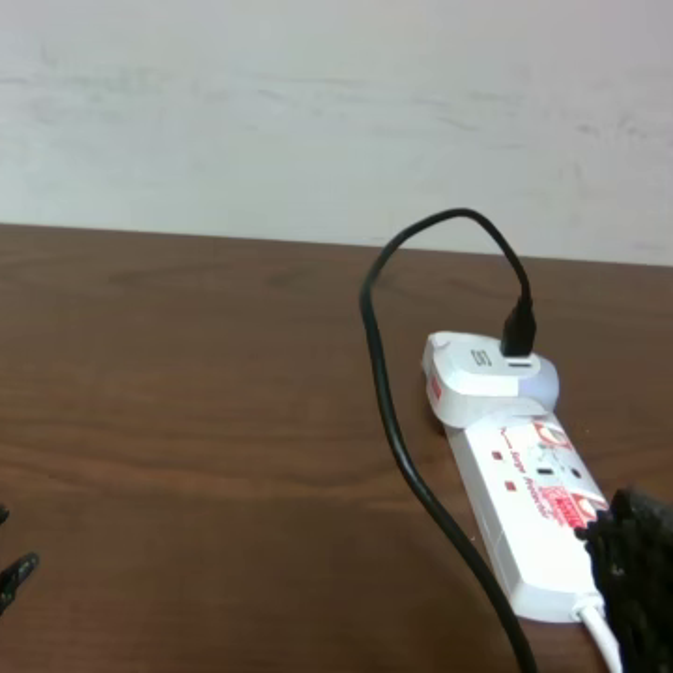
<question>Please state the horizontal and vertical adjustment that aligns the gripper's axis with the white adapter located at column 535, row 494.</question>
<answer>right 0.128m, down 0.132m</answer>
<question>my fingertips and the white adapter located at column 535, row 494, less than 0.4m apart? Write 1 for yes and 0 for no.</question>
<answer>1</answer>
